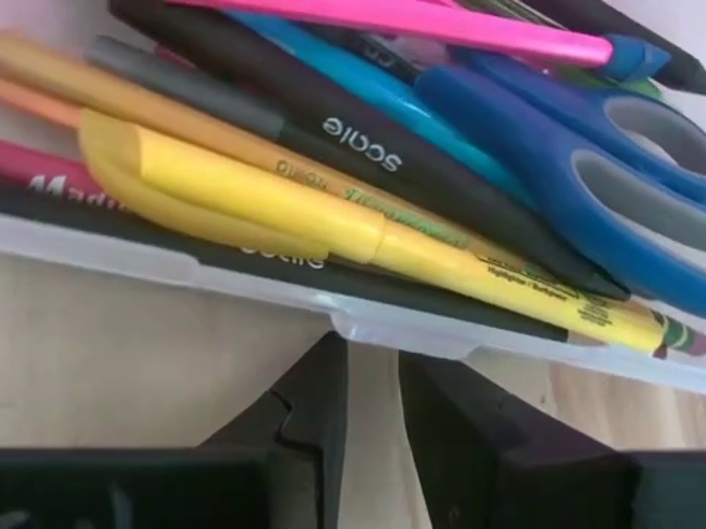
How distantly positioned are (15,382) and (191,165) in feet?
0.21

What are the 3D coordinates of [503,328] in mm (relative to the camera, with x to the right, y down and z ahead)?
(35, 15, 113)

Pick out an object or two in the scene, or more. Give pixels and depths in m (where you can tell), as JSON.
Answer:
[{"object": "box", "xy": [78, 243]}, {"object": "orange pencil", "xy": [22, 99], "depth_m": 0.095}, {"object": "scissors", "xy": [622, 190], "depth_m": 0.111}, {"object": "pink pen", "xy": [446, 22]}, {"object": "yellow pencil", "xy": [372, 219], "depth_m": 0.101}]

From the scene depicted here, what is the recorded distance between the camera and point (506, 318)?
0.11 m

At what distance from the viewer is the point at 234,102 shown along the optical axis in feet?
0.33

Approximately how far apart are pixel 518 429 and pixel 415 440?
33 mm

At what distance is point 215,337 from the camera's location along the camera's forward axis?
0.11 metres

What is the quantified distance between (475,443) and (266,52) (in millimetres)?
86

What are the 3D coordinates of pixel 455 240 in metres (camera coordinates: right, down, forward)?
(0.022, -0.005, 0.108)

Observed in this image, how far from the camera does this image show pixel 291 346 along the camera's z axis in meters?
0.12

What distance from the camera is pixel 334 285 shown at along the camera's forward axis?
0.10 meters

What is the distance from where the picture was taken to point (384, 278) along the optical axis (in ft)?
0.35

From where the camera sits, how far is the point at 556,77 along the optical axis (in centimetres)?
11.9

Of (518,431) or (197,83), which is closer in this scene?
(518,431)

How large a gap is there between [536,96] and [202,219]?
0.08 m

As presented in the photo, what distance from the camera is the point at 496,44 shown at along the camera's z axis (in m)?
0.11

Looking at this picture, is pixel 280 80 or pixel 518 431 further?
pixel 280 80
